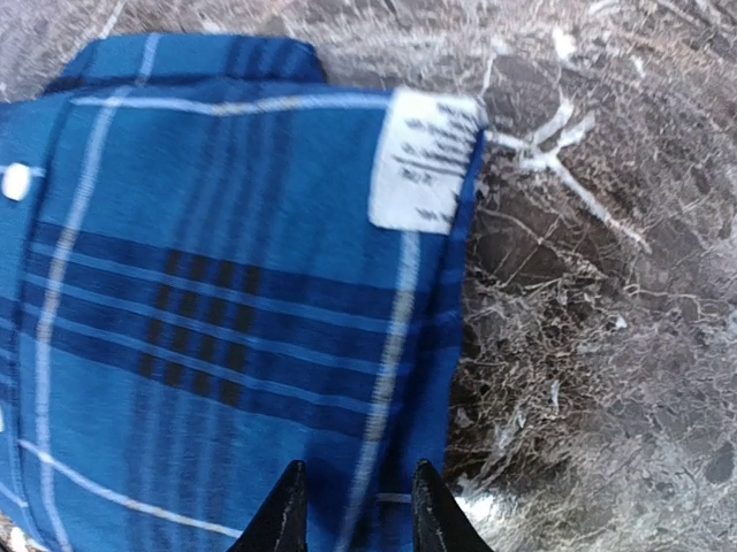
the white care label near (419, 161), width
[m] Just the number.
=> 0.023
distance the shirt near (230, 286) and the white care label near (419, 161)
[m] Just the number.
=> 0.057
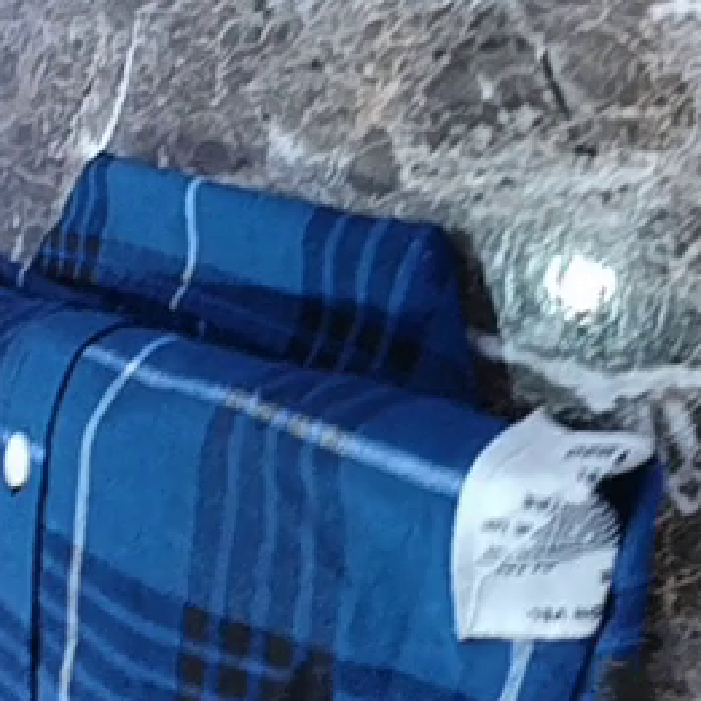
the white label near (538, 527), width
[m] Just the number.
=> 0.026
